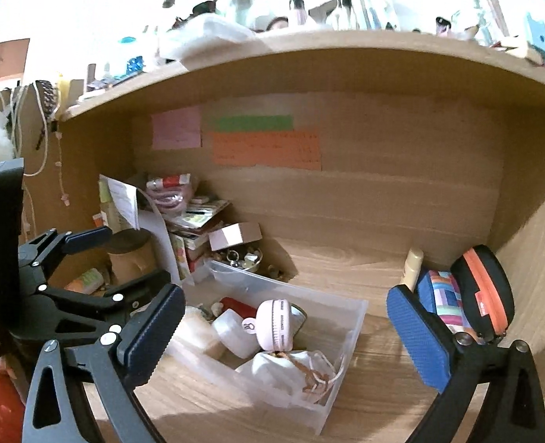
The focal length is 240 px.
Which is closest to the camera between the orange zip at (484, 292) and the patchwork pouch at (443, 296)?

the orange zip

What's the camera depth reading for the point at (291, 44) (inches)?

approx. 5.4 inches

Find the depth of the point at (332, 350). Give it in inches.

approx. 11.7 inches

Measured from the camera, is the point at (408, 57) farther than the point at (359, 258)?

no

